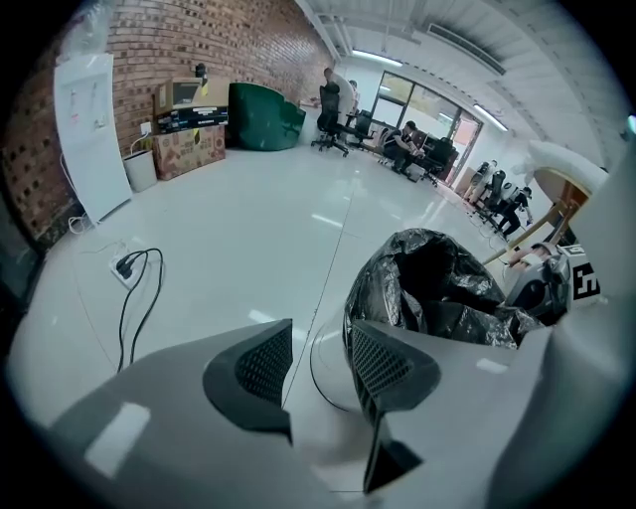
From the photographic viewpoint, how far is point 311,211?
2.411 ft

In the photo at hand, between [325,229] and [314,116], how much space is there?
256.2 centimetres

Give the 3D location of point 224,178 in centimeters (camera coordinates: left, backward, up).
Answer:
(62.5, -82.4, 46.4)

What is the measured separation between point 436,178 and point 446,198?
1240 millimetres

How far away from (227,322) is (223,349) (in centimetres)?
34.3

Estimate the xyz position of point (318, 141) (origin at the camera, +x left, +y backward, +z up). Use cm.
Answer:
(3.2, -219.6, 181.2)

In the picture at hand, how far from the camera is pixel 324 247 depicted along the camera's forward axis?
0.57m

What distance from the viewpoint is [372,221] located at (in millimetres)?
809

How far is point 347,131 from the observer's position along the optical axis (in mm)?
1942

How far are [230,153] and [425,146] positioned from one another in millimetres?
4140

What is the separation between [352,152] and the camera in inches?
108.98

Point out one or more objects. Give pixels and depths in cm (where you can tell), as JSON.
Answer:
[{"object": "white wastebasket", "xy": [333, 376], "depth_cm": 27.7}, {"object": "bag", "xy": [437, 289]}]

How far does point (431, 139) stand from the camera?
8.706 ft

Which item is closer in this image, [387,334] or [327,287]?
[387,334]

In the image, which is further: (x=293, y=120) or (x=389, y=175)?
(x=389, y=175)

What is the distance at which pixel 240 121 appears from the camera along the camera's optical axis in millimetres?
1137

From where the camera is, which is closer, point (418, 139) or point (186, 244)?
point (186, 244)

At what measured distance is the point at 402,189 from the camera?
1574 millimetres
